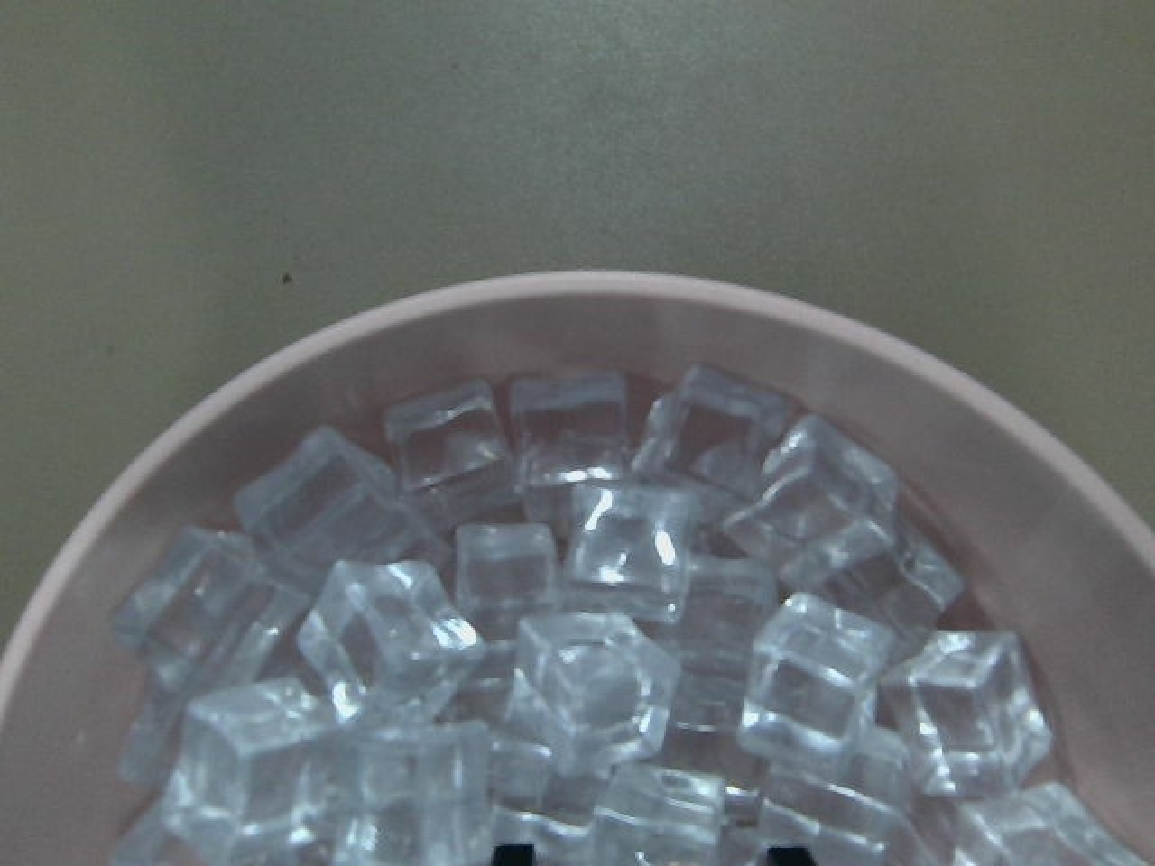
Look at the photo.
Which direction, left or right, would you tug the ice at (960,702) to get it farther from the middle of the image?
=> Right
Suppose the left side of the image were blacked out. Would the ice be hidden?
=> No
